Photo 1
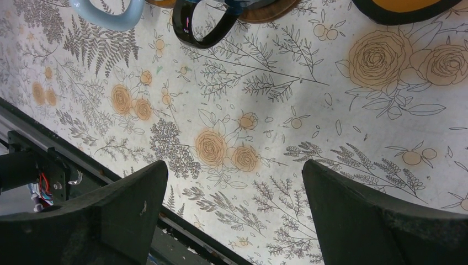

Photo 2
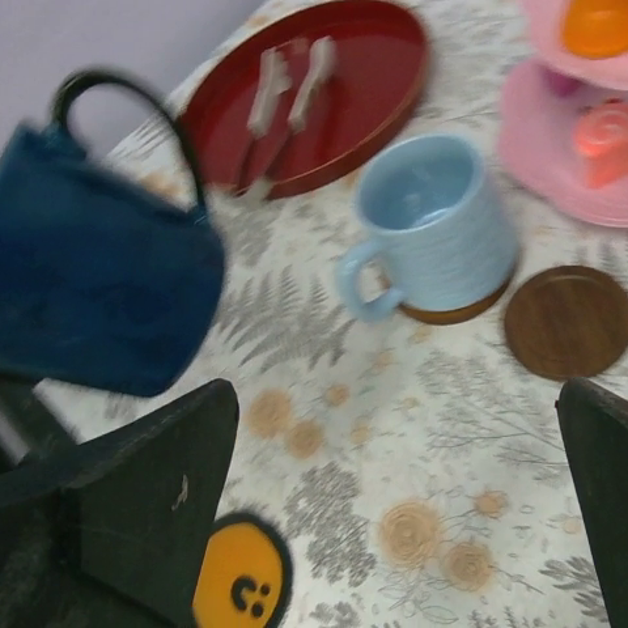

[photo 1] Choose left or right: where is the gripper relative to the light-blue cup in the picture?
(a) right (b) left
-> (a)
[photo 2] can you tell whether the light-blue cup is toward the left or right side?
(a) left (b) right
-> (b)
